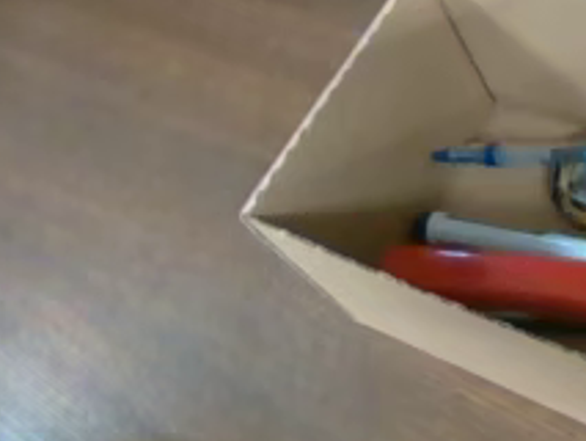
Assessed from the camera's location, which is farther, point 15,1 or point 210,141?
point 15,1

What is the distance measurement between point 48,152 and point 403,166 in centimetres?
28.6

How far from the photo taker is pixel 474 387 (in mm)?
376

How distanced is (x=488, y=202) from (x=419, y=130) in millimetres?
49

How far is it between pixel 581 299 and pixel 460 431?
0.258 ft

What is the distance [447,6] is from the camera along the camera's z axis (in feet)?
1.282

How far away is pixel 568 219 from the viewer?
387mm

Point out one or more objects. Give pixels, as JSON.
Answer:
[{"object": "box", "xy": [477, 318]}]

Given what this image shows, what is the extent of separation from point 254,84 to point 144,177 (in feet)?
0.273

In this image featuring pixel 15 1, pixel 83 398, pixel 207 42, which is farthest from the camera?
pixel 15 1

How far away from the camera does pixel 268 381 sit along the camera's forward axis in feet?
1.425

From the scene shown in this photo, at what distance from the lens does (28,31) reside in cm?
70.0

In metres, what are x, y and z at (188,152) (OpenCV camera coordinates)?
(-0.056, -0.039, 0.544)

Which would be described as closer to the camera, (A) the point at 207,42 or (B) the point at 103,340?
(B) the point at 103,340

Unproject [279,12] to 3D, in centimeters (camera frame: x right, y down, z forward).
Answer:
(-0.6, -12.8, 57.1)

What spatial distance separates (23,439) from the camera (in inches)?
19.53

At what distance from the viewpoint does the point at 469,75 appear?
42.1 cm

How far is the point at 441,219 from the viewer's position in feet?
1.337
